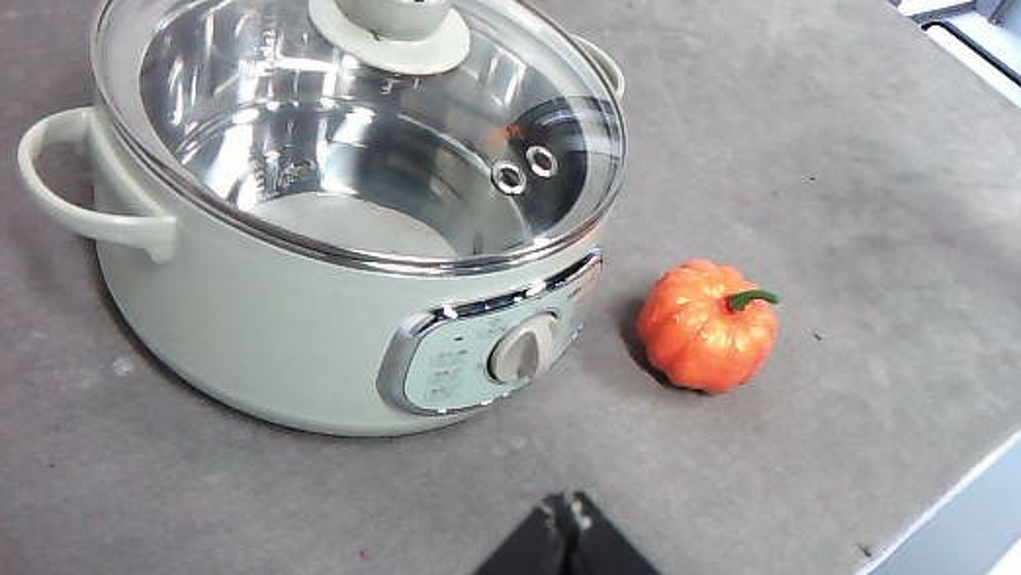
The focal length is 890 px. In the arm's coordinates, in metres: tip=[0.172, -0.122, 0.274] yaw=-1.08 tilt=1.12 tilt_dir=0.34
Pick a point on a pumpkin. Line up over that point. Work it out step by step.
Pumpkin: pixel (705, 321)
Where the gripper would land: below the image
Gap right in the image ~ 0.148 m
Gap up in the image ~ 0.281 m
Image right, in the arm's axes = (cos(yaw), sin(yaw)) = (cos(-1.08), sin(-1.08)) = (0.471, -0.882)
Image up, in the arm's axes = (-sin(yaw), cos(yaw)) = (0.882, 0.471)
Move = gap right * image right + gap up * image up = 0.148 * (0.471, -0.882) + 0.281 * (0.882, 0.471) = (0.318, 0.002) m
Goal = tip + move = (0.172, -0.122) + (0.318, 0.002) = (0.490, -0.120) m
Length of the move = sqrt(0.318**2 + 0.002**2) = 0.318 m
Lined up before the move (within 0.02 m)? 0.318 >= 0.02, so no
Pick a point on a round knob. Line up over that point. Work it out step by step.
Round knob: pixel (523, 353)
Where the gripper would land: below the image
Gap right in the image ~ 0.033 m
Gap up in the image ~ 0.195 m
Image right, in the arm's axes = (cos(yaw), sin(yaw)) = (cos(-1.08), sin(-1.08)) = (0.471, -0.882)
Image up, in the arm's axes = (-sin(yaw), cos(yaw)) = (0.882, 0.471)
Move = gap right * image right + gap up * image up = 0.033 * (0.471, -0.882) + 0.195 * (0.882, 0.471) = (0.188, 0.063) m
Goal = tip + move = (0.172, -0.122) + (0.188, 0.063) = (0.360, -0.059) m
Length of the move = sqrt(0.188**2 + 0.063**2) = 0.198 m
Lined up before the move (within 0.02 m)? 0.198 >= 0.02, so no
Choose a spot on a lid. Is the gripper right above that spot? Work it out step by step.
Lid: pixel (448, 145)
Where the gripper would land: below the image
Gap right in the image ~ -0.010 m
Gap up in the image ~ 0.358 m
Image right, in the arm's axes = (cos(yaw), sin(yaw)) = (cos(-1.08), sin(-1.08)) = (0.471, -0.882)
Image up, in the arm's axes = (-sin(yaw), cos(yaw)) = (0.882, 0.471)
Move = gap right * image right + gap up * image up = -0.010 * (0.471, -0.882) + 0.358 * (0.882, 0.471) = (0.311, 0.177) m
Goal = tip + move = (0.172, -0.122) + (0.311, 0.177) = (0.483, 0.055) m
Length of the move = sqrt(0.311**2 + 0.177**2) = 0.358 m
Lined up (within 0.02 m)? 0.358 >= 0.02, so no
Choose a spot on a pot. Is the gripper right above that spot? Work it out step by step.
Pot: pixel (358, 157)
Where the gripper would land: below the image
Gap right in the image ~ -0.060 m
Gap up in the image ~ 0.362 m
Image right, in the arm's axes = (cos(yaw), sin(yaw)) = (cos(-1.08), sin(-1.08)) = (0.471, -0.882)
Image up, in the arm's axes = (-sin(yaw), cos(yaw)) = (0.882, 0.471)
Move = gap right * image right + gap up * image up = -0.060 * (0.471, -0.882) + 0.362 * (0.882, 0.471) = (0.291, 0.223) m
Goal = tip + move = (0.172, -0.122) + (0.291, 0.223) = (0.463, 0.101) m
Length of the move = sqrt(0.291**2 + 0.223**2) = 0.367 m
Lined up (within 0.02 m)? 0.367 >= 0.02, so no
